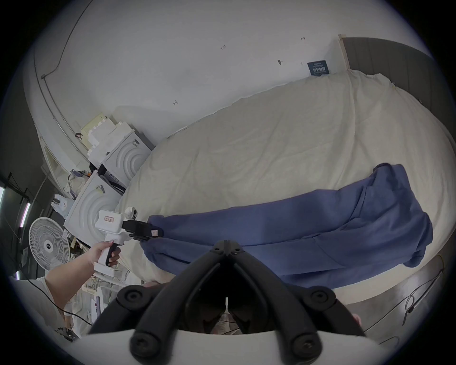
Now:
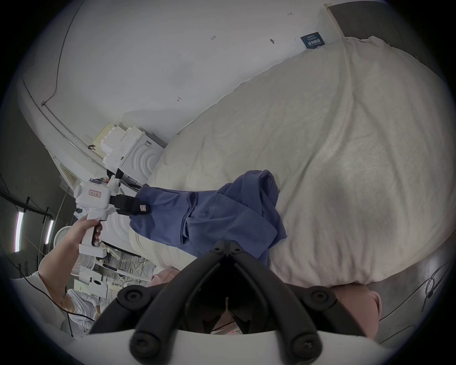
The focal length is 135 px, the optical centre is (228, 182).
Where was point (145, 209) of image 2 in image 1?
moved
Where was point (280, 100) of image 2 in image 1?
[283, 127]
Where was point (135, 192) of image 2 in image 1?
[116, 192]
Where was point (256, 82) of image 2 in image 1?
[257, 101]
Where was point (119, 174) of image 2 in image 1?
[102, 170]
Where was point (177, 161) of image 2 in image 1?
[165, 169]
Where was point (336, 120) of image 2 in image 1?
[338, 158]
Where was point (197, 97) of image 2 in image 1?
[194, 104]
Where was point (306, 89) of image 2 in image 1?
[310, 120]
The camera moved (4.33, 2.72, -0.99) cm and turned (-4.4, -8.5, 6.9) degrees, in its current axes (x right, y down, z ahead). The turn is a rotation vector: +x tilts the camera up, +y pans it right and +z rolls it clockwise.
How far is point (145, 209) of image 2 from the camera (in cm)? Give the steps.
In image 1: it moved, so can't triangulate
Estimated depth: about 32.5 cm
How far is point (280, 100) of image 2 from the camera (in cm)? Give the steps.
In image 1: (283, 127)
Lens distortion: too large to triangulate
Estimated depth: about 36.2 cm
